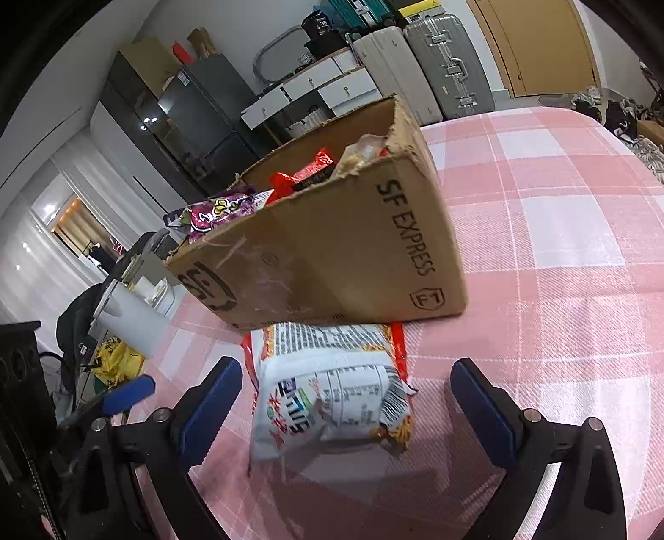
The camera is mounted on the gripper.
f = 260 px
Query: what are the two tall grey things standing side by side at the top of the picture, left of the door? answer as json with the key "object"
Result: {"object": "suitcases"}
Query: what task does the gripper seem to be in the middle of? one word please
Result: packing
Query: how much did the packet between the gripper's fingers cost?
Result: i can't tell its price from the photo.
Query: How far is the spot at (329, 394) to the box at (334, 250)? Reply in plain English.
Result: It's about 67 mm.
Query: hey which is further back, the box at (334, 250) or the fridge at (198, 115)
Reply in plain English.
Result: The fridge, by depth.
